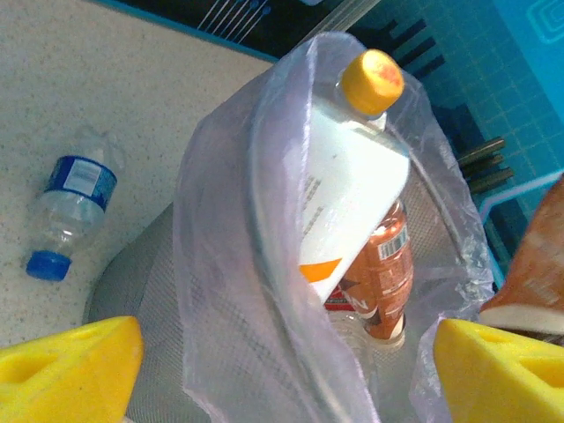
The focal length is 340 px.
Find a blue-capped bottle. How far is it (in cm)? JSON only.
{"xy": [75, 207], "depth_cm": 31.1}
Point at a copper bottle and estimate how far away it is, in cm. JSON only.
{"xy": [383, 273], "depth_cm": 22.9}
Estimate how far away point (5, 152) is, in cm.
33.3
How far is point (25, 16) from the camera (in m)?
0.406
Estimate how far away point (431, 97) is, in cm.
68.7
